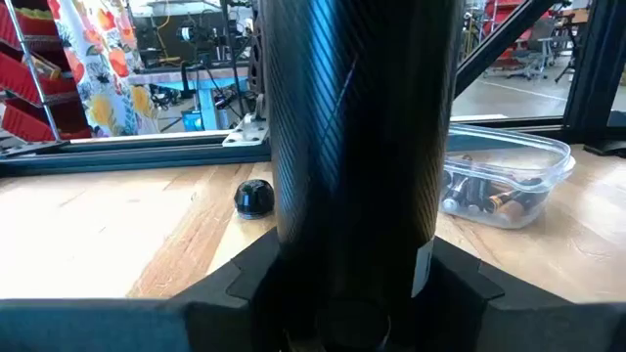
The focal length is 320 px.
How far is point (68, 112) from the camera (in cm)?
239.0
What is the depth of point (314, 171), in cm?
5.8
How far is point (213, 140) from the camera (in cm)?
44.1
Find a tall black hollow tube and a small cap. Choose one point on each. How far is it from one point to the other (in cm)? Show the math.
Tall black hollow tube: at (359, 54), depth ≈ 4.9 cm
Small cap: at (255, 192), depth ≈ 26.6 cm
Difference across the image ≈ 6.4 cm
Depth difference = 26.6 − 4.9 = 21.7 cm
Straight-line distance = √(difference across the image² + depth difference²) = √(6.4² + 21.7²) = 22.6 cm
